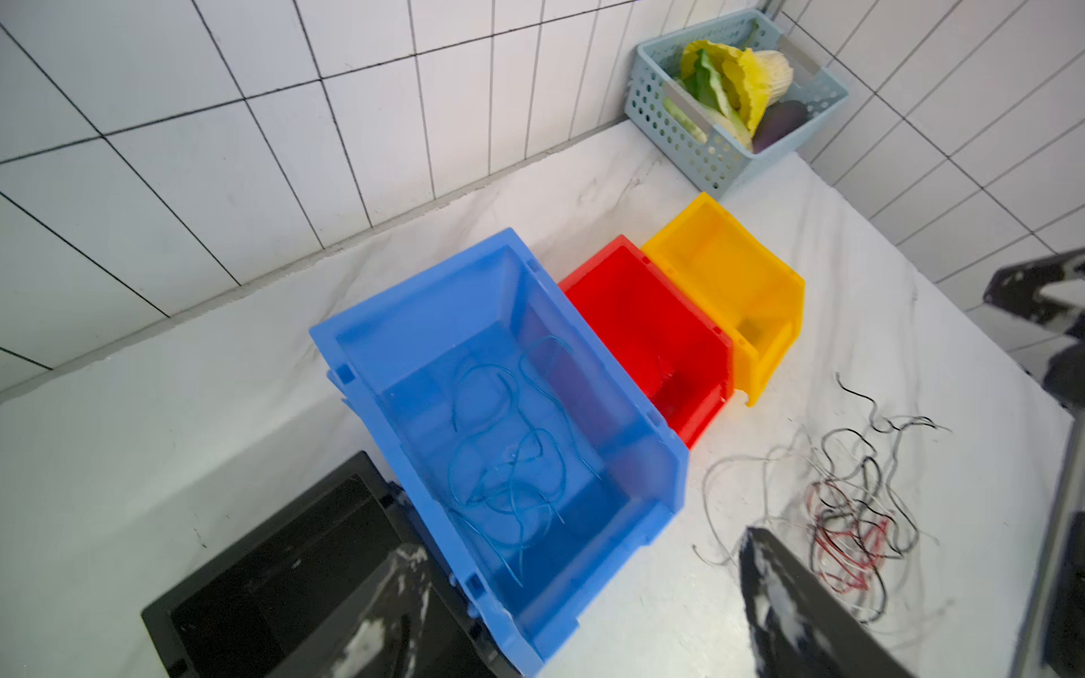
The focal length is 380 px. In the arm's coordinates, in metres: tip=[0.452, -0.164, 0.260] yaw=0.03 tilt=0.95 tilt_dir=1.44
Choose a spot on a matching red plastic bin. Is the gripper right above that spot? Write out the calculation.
Matching red plastic bin: at (672, 349)
Where the gripper would land: (494, 548)
Offset right in the image ≈ 0.159 m
Offset up in the image ≈ 0.164 m
Image right, in the arm's axes = (cos(yaw), sin(yaw)) = (cos(0.03), sin(0.03)) = (1.000, 0.030)
Image up, in the arm's axes = (-sin(yaw), cos(yaw)) = (-0.030, 1.000)
Move = offset right · image right + offset up · image up = 0.159 · (1.000, 0.030) + 0.164 · (-0.030, 1.000) = (0.154, 0.169) m
New position = tip + move = (0.452, -0.164) + (0.154, 0.169) = (0.606, 0.005) m
Length of the move = √(0.154² + 0.169²) = 0.229 m
Lined up (within 0.02 m)? 0.229 ≥ 0.02, so no
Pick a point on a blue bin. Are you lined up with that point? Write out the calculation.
Blue bin: at (537, 457)
Where the gripper would land: (494, 548)
Offset right in the image ≈ 0.032 m
Offset up in the image ≈ 0.066 m
Image right, in the arm's axes = (cos(yaw), sin(yaw)) = (cos(0.03), sin(0.03)) = (1.000, 0.030)
Image up, in the arm's axes = (-sin(yaw), cos(yaw)) = (-0.030, 1.000)
Move = offset right · image right + offset up · image up = 0.032 · (1.000, 0.030) + 0.066 · (-0.030, 1.000) = (0.030, 0.067) m
New position = tip + move = (0.452, -0.164) + (0.030, 0.067) = (0.482, -0.097) m
Length of the move = √(0.030² + 0.067²) = 0.073 m
Lined up (within 0.02 m)? 0.073 ≥ 0.02, so no
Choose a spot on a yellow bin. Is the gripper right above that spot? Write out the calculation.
Yellow bin: at (714, 260)
Where the gripper would land: (494, 548)
Offset right in the image ≈ 0.219 m
Offset up in the image ≈ 0.270 m
Image right, in the arm's axes = (cos(yaw), sin(yaw)) = (cos(0.03), sin(0.03)) = (1.000, 0.030)
Image up, in the arm's axes = (-sin(yaw), cos(yaw)) = (-0.030, 1.000)
Move = offset right · image right + offset up · image up = 0.219 · (1.000, 0.030) + 0.270 · (-0.030, 1.000) = (0.211, 0.277) m
New position = tip + move = (0.452, -0.164) + (0.211, 0.277) = (0.663, 0.113) m
Length of the move = √(0.211² + 0.277²) = 0.348 m
Lined up (within 0.02 m)? 0.348 ≥ 0.02, so no
